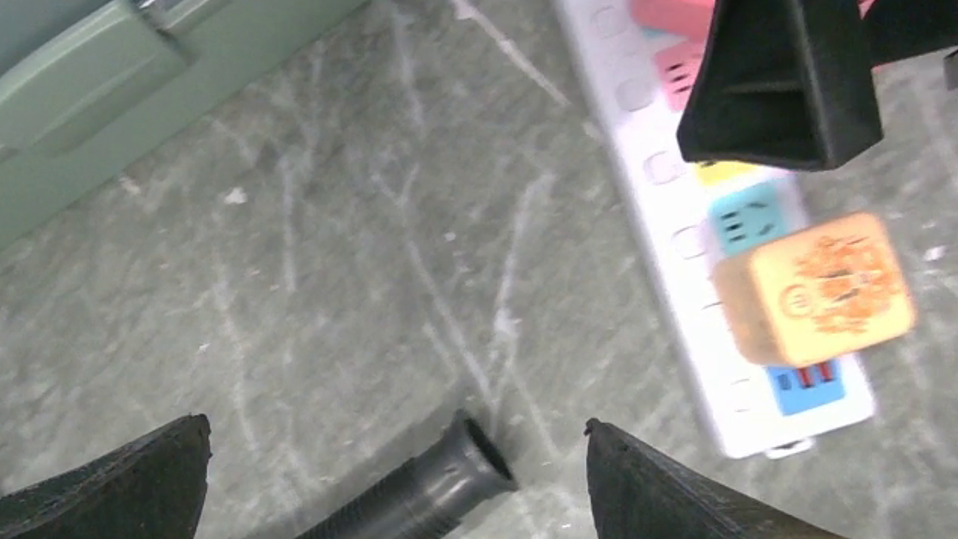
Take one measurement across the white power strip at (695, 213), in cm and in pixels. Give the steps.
True size ≈ 8.2 cm
Edges: (637, 235), (794, 178)
Size in the image = √((794 - 637)² + (235 - 178)²) = 167 px
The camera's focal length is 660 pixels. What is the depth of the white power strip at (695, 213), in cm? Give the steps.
Depth = focal length · true size / size in the image = 660 · 8.2 / 167 = 32.4 cm
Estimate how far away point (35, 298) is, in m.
0.425
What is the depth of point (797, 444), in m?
0.360
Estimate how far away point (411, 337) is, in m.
0.390
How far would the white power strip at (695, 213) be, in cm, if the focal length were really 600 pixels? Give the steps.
Depth = focal length · true size / size in the image = 600 · 8.2 / 167 = 29.5 cm
